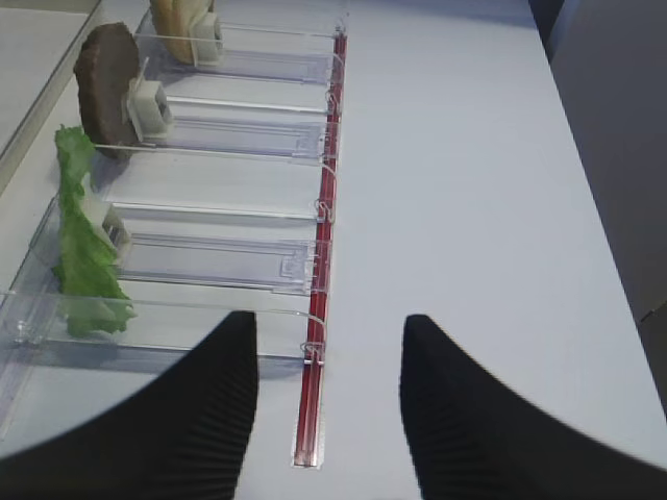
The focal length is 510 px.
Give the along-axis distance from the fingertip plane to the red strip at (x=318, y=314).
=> Something like 6.8in.
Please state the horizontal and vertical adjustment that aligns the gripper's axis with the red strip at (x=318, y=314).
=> Move 0.4in to the left and 3.8in down.
